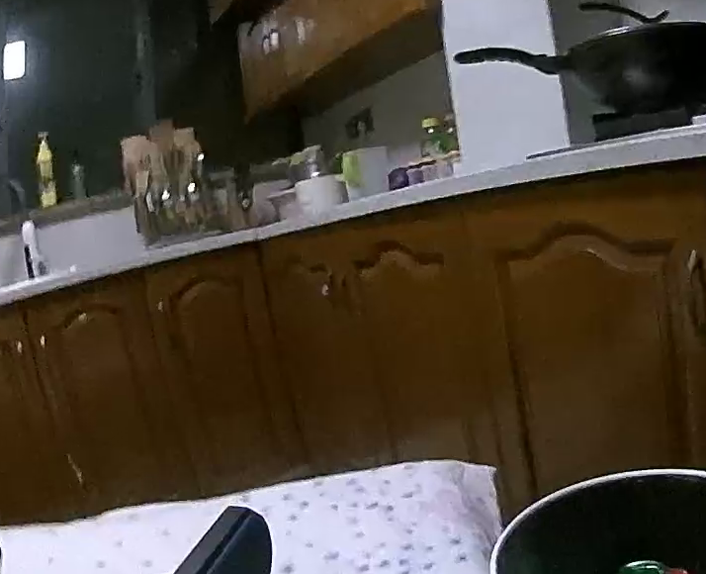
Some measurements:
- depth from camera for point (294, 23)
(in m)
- roughly 1.952 metres
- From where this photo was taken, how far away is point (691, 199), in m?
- roughly 0.622 metres
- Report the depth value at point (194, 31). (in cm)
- roughly 239.5 centimetres
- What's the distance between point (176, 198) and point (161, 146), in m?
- roughly 0.188 metres
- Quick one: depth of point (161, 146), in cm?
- roughly 200.1 centimetres
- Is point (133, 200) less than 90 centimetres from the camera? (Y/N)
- N
